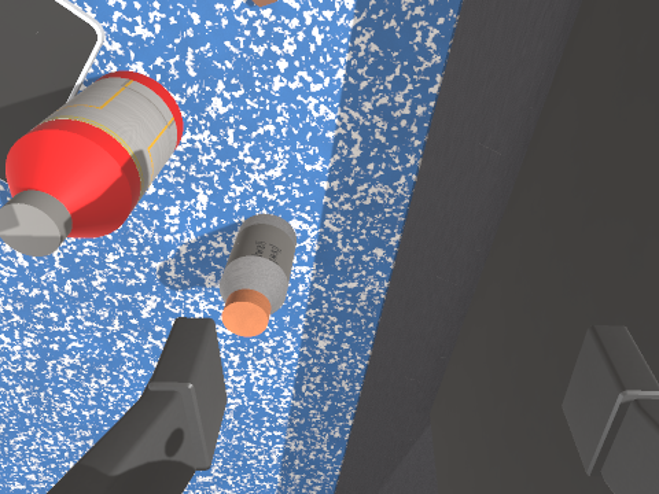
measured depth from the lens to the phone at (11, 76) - 15.0 in
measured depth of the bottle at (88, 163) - 11.6 in
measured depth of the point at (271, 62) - 14.6 in
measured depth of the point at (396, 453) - 62.3 in
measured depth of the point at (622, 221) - 26.8 in
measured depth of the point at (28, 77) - 14.9 in
